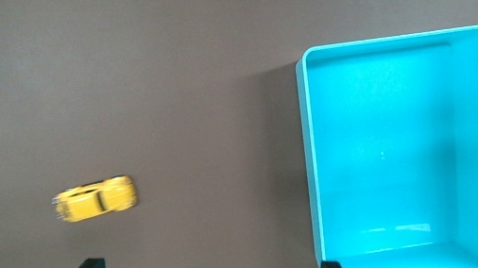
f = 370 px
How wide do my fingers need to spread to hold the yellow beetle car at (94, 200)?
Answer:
4.4 centimetres
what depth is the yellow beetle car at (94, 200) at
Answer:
50.3 centimetres
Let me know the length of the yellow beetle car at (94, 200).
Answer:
12.0 centimetres
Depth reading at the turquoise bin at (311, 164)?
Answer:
45.2 centimetres
